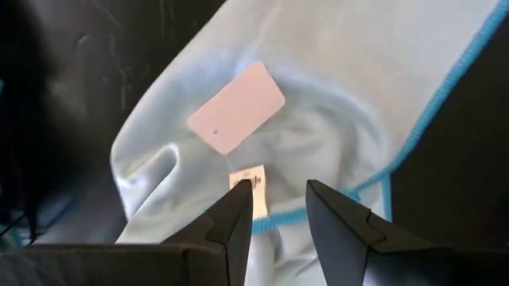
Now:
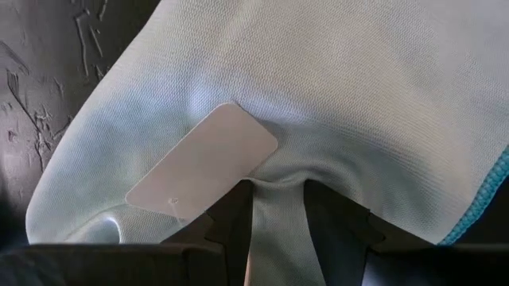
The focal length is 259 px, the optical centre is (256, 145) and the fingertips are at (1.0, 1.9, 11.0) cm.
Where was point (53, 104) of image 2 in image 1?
[135, 58]
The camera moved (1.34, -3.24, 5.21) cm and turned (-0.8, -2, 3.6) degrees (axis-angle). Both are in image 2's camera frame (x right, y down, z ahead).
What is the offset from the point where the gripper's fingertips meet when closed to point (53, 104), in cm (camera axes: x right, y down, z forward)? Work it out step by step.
Same point in image 1: (135, 58)
Lens distortion: small
With the camera's turn undone = (135, 58) rotated by (0.8, 2, -3.6) degrees = (140, 63)
Shift in x = 140 − 53 = 87 px
Pixels from centre = 140 − 256 = -116 px
Depth = (focal length × move right − pixels from centre × move ahead) / shift = (259 × 1.34 − (-116) × 5.21) / 87 = (347.06 − (-604.36)) / 87 = 951.42 / 87 = 10.9 cm
Right of the camera ≈ -8.7 cm
Down from the camera ≈ -1.8 cm
Offset = (right, down, depth) − fingertips = (-8.7, -1.8, 10.9) − (1.0, 1.9, 11.0) = (-9.7, -3.7, -0.1) cm
Would closing now pinch that exact spot? no
